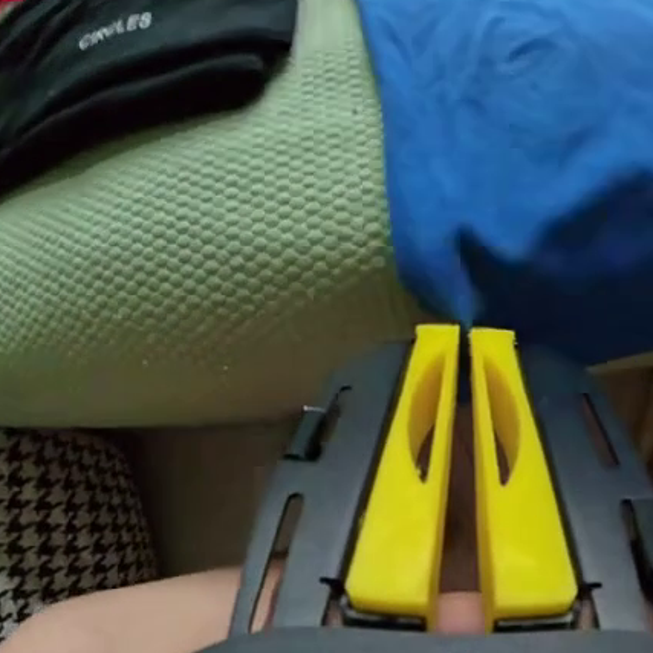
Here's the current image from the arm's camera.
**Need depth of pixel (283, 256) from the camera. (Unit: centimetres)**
approximately 22.5 centimetres

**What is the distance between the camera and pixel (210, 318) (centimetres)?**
approximately 23.9 centimetres

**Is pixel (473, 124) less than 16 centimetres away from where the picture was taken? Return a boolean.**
false

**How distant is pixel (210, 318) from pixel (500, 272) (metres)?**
approximately 0.155 metres

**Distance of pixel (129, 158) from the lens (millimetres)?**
approximately 259 millimetres

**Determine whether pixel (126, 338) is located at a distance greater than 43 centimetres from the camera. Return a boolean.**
false

